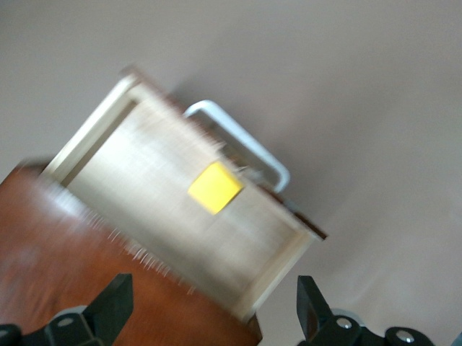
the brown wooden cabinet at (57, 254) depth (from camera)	30.3 cm
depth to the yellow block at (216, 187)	37.5 cm
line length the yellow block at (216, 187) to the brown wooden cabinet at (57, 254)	19.8 cm
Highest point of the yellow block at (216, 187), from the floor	15.9 cm
